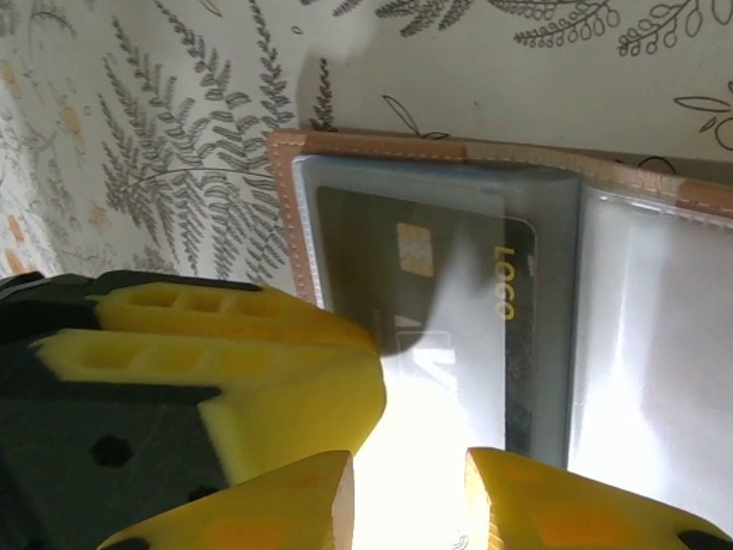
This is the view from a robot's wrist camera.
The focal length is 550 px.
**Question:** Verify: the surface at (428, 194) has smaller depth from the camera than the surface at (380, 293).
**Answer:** Yes.

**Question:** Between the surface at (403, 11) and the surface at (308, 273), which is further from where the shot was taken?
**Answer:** The surface at (308, 273).

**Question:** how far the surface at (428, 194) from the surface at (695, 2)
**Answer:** 5.2cm.

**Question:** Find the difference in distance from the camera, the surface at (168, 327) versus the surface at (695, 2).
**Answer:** 4.9cm.

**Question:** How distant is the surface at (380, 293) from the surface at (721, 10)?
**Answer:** 8.2cm.

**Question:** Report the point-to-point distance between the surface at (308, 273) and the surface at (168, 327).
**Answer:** 5.0cm.

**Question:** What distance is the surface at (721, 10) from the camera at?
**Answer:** 7.3cm.

